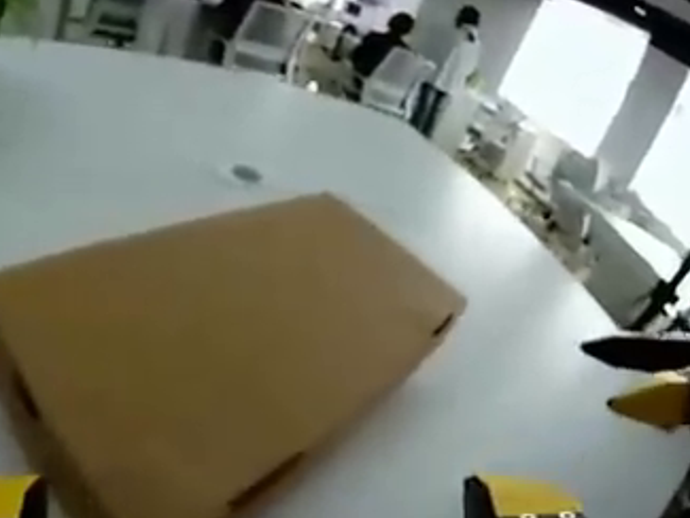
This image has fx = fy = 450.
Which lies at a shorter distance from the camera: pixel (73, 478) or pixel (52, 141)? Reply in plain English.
Pixel (73, 478) is closer.
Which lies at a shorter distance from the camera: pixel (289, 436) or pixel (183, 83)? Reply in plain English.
Pixel (289, 436) is closer.
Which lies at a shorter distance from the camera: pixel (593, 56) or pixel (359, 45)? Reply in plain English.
Pixel (359, 45) is closer.
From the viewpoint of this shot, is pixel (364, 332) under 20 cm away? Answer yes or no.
No.
